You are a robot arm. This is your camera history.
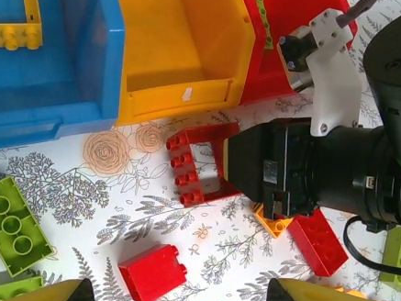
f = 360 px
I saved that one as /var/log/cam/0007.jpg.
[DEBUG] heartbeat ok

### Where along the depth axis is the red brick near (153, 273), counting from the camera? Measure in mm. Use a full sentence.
The depth of the red brick near (153, 273) is 266 mm.

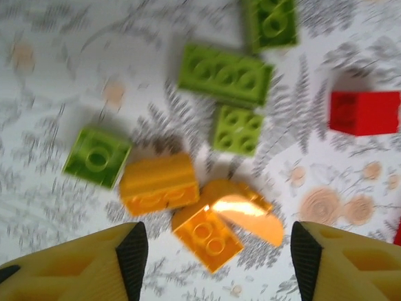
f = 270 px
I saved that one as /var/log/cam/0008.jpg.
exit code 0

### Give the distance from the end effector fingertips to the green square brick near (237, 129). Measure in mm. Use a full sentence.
From the end effector fingertips to the green square brick near (237, 129) it is 98 mm.

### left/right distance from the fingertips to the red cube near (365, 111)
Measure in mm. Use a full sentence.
The lateral offset of the red cube near (365, 111) from the gripper fingertips is 105 mm to the right.

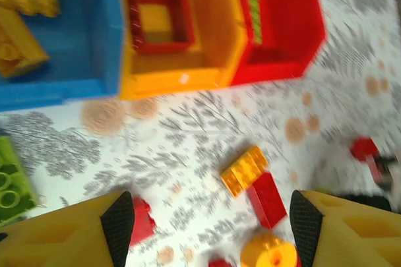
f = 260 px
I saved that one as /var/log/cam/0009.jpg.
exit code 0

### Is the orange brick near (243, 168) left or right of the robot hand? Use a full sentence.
With respect to the fingers, the orange brick near (243, 168) is located on the right.

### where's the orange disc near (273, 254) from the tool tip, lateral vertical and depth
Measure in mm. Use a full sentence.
The fingertips will meet the orange disc near (273, 254) after a gripper-frame move of 76 mm to the right, 211 mm down and 125 mm forward.

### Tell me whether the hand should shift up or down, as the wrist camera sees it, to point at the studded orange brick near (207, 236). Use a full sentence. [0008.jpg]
For the jaws to point directly at the studded orange brick near (207, 236), the camera frame direction is down.

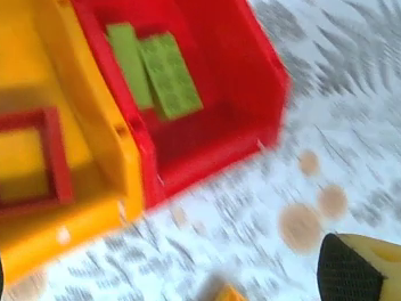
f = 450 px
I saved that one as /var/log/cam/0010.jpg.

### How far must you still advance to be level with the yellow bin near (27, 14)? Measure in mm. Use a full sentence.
Ignoring sideways offset, the yellow bin near (27, 14) is ahead of the fingertips along the gripper's pointing direction by 252 mm.

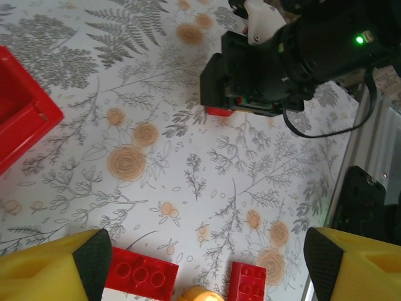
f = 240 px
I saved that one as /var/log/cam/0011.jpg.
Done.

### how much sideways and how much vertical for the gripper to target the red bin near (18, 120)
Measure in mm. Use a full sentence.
The in-plane displacement between the gripper axis and the red bin near (18, 120) amounts to 155 mm to the left and 7 mm up.

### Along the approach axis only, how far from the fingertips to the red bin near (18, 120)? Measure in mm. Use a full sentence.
Moving straight along its axis, the tool tip reaches the level of the red bin near (18, 120) after 122 mm.

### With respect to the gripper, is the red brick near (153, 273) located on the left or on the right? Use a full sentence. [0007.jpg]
To center on the red brick near (153, 273), the arm must translate left.

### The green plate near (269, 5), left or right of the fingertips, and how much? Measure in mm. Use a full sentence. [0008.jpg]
The left-right offset of the green plate near (269, 5) with respect to the end effector is 34 mm to the right.

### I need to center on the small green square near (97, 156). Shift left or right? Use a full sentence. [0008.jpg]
Horizontally, the small green square near (97, 156) is offset from the gripper to the left.

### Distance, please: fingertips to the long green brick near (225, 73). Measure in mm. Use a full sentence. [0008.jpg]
From the fingertips, the distance to the long green brick near (225, 73) comes to 118 mm.

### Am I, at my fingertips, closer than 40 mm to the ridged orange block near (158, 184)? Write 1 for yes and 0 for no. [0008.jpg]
0

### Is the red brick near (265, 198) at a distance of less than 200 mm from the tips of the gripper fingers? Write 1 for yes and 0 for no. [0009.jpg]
0

